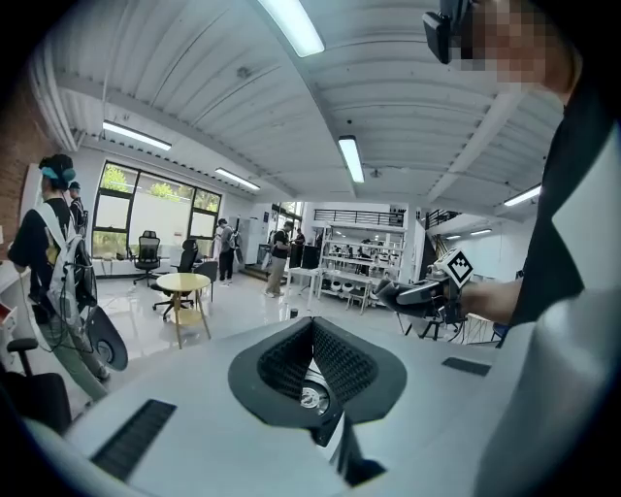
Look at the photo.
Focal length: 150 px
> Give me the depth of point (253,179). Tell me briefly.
Around 3.65m.
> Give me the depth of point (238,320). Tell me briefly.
Around 2.09m.
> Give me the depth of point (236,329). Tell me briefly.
Around 1.85m.
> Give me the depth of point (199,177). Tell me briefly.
Around 3.53m.
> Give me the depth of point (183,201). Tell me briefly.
Around 3.52m.
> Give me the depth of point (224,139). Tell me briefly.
Around 2.11m.
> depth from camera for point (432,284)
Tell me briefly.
It's about 0.25m away.
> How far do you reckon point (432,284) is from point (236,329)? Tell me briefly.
About 2.40m, straight-line.
